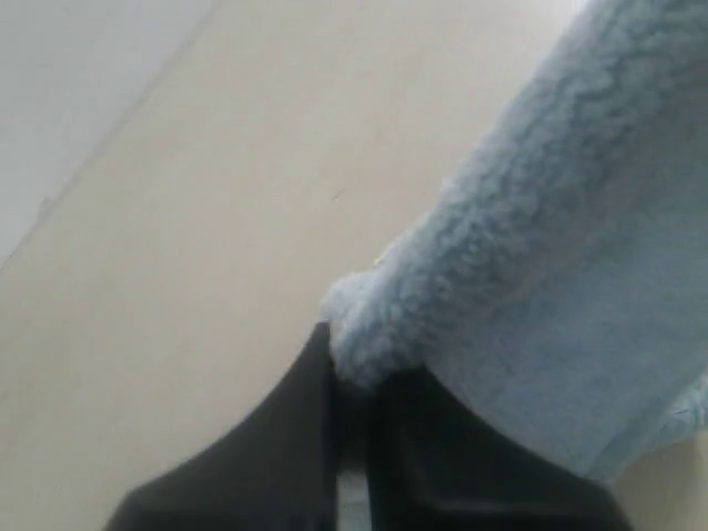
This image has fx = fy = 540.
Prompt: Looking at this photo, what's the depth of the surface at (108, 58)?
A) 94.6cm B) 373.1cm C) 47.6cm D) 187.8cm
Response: C)

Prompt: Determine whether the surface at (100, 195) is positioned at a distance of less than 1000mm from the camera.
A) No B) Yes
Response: B)

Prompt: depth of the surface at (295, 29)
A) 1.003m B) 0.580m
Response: B)

